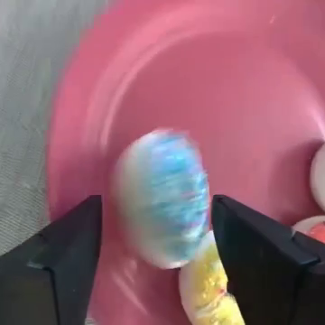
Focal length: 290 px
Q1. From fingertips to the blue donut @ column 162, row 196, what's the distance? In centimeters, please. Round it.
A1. 1 cm

